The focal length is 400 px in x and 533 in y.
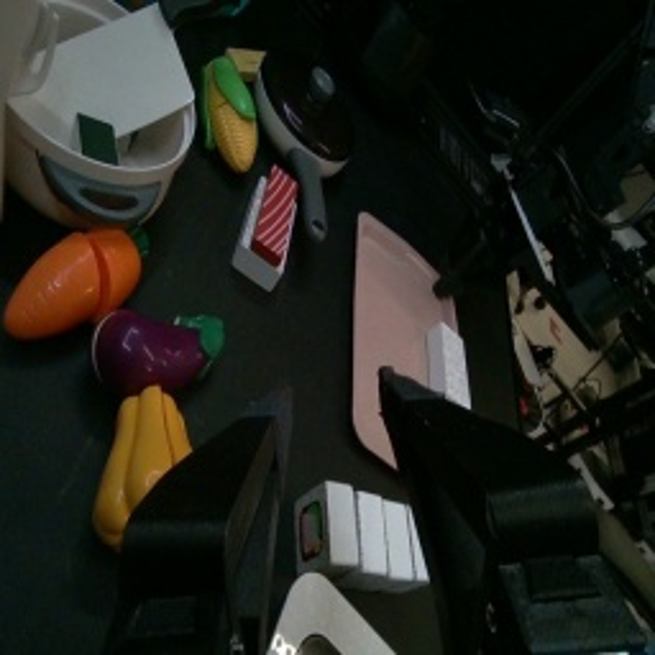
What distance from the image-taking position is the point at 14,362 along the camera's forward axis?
20.6cm

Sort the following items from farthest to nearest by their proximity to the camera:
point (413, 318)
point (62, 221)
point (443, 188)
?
1. point (443, 188)
2. point (413, 318)
3. point (62, 221)

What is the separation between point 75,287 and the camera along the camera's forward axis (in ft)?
0.686

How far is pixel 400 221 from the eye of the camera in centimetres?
50.0

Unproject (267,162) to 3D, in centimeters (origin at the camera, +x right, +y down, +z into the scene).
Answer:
(-6.1, -12.5, 39.6)

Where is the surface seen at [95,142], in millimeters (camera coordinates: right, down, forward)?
(-140, -85, 239)

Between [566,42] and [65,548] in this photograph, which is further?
[566,42]

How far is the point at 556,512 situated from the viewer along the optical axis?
71mm

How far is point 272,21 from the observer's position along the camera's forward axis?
1.663ft

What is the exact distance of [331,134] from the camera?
420 millimetres

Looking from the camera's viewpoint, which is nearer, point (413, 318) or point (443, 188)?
point (413, 318)

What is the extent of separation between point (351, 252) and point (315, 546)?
237mm

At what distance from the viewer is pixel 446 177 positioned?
63.8cm

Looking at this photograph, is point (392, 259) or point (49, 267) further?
point (392, 259)

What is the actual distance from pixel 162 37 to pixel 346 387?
23.8cm

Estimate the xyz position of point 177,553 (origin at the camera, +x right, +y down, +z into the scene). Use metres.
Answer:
(-0.026, 0.029, 0.069)

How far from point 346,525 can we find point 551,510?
18.5 cm

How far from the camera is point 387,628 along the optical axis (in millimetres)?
277

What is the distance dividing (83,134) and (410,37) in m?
0.459

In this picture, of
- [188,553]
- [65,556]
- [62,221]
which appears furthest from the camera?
[62,221]

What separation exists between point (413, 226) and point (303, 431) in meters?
0.296

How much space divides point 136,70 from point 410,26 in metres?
0.407

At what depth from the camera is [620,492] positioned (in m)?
2.796
